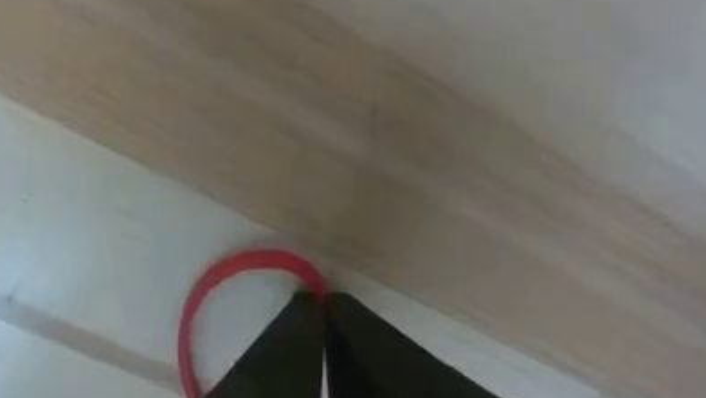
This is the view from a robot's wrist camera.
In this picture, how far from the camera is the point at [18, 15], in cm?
7.3 cm
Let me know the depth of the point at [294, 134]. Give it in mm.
86 mm
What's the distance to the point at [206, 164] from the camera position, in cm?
8.6 cm
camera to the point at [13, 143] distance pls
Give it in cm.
8.0 cm
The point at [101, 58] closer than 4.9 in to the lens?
Yep
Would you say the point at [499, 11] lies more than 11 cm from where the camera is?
Nope
